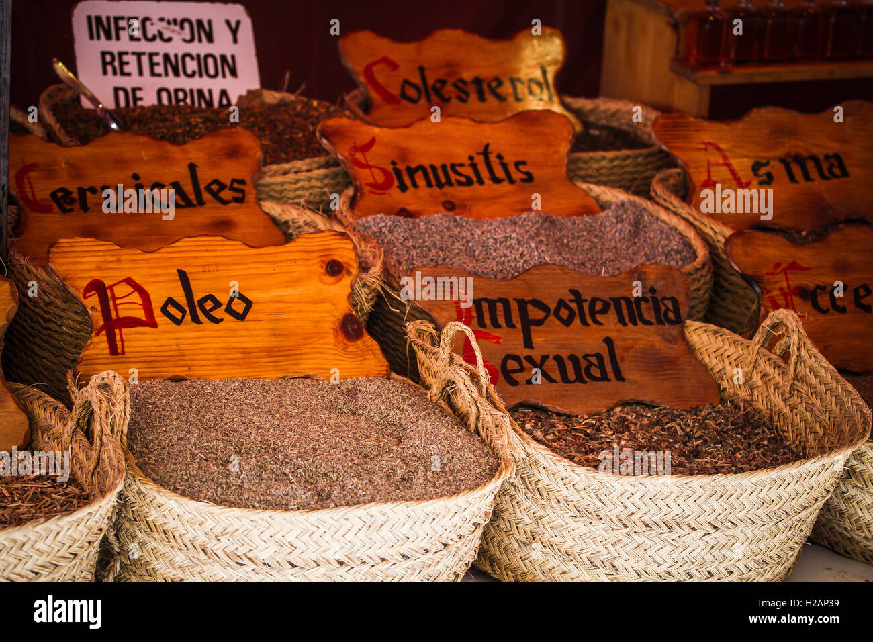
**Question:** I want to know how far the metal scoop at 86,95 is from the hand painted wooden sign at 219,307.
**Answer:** 0.48 m

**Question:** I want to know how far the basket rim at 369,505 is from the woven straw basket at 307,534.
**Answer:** 0.06 m

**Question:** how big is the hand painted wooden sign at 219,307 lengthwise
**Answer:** 0.35 m

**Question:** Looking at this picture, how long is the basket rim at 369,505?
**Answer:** 0.36 m

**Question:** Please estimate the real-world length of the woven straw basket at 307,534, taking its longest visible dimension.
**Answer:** 0.36 m

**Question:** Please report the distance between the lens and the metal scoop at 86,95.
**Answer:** 1.79 m

